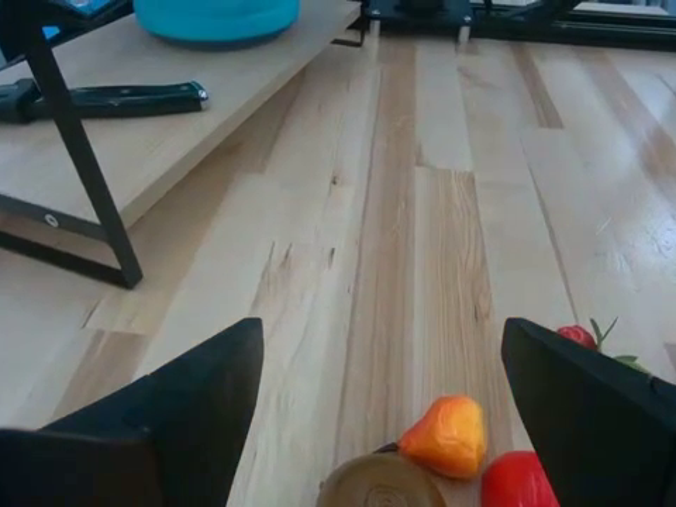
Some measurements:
### Would the black-handled knife at pixel (135, 100) have to shift left in the image to move horizontally toward the orange fruit at pixel (449, 433)?
Options: no | yes
no

### If the picture were rotated 90 degrees to the right, would the black-handled knife at pixel (135, 100) sit below or above the orange fruit at pixel (449, 433)?
Options: above | below
above

